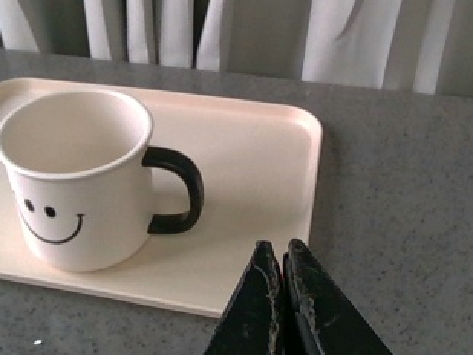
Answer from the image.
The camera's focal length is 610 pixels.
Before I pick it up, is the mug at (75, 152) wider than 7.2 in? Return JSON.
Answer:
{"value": false}
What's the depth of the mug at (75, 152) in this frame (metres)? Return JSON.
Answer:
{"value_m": 0.433}
